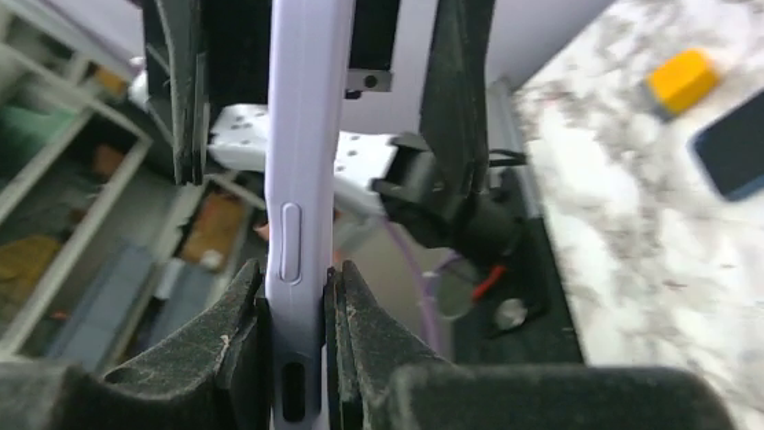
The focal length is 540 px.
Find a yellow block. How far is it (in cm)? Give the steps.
Position in the image: (686, 78)
Edge pixels: (668, 60), (697, 101)
Apparent span = √((697 − 668)² + (101 − 60)²) = 50 px
Physical span ≈ 4.2 cm
Distance = focal length × physical span ÷ apparent span = 540 × 4.2 ÷ 50 = 45.4 cm
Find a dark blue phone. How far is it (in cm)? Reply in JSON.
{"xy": [728, 147], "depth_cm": 36.8}
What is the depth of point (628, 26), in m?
0.551
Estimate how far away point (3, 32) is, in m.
2.286
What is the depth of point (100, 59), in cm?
74.0
